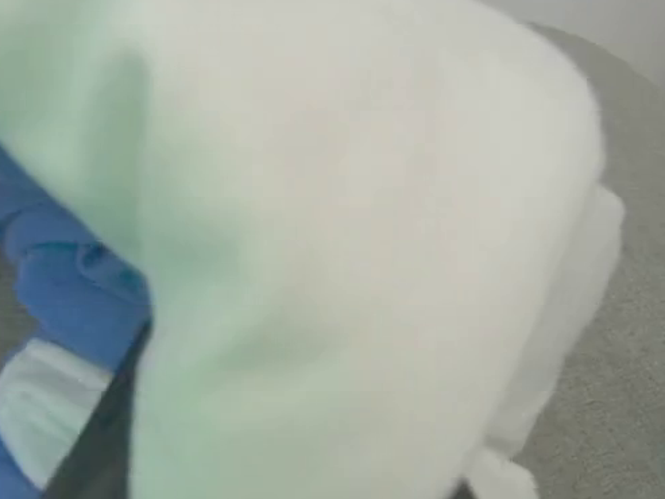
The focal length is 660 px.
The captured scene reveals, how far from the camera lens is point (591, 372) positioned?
0.236 meters

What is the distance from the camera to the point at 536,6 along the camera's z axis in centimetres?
76.5

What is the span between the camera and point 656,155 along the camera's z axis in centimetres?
42.3

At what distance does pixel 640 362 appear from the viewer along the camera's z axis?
0.253 meters

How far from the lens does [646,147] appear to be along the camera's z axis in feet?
1.407

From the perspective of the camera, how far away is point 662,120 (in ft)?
1.619

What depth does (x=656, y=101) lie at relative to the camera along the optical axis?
52.4 cm

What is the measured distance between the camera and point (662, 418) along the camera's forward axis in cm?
23.7
